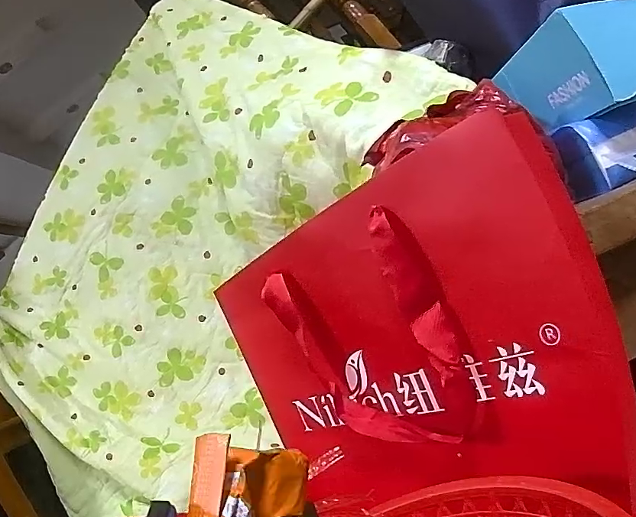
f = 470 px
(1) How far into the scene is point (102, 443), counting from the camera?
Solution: about 39.4 inches
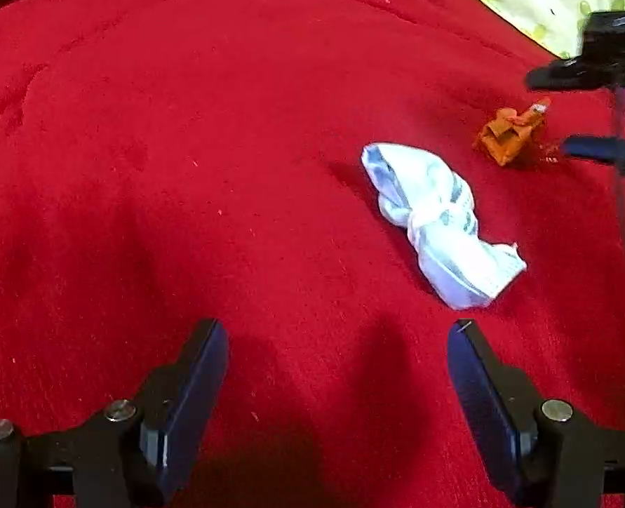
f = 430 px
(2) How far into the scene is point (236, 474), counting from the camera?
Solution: about 4.3 inches
